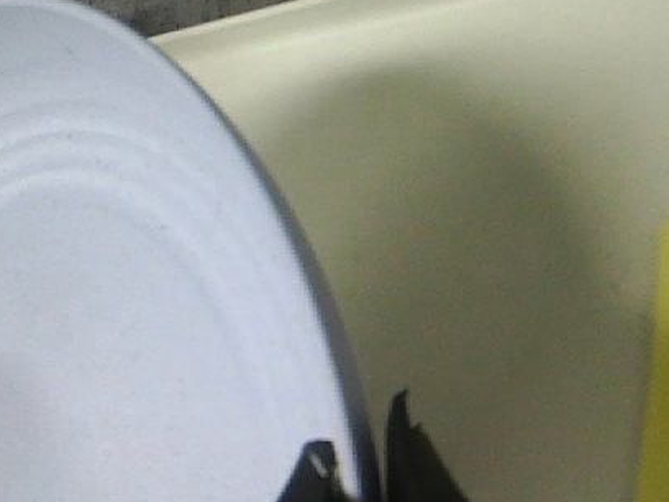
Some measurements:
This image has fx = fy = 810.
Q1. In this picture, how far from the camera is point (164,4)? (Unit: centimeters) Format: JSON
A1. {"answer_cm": 33.9}

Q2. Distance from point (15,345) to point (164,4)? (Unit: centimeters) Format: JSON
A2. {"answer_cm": 19.9}

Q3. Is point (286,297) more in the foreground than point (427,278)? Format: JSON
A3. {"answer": true}

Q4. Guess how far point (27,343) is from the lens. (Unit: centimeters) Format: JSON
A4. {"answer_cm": 18.1}

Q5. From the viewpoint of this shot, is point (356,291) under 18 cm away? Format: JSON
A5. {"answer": false}

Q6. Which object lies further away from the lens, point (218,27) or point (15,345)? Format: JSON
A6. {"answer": "point (218,27)"}

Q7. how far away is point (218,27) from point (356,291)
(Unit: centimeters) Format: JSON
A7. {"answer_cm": 11.9}

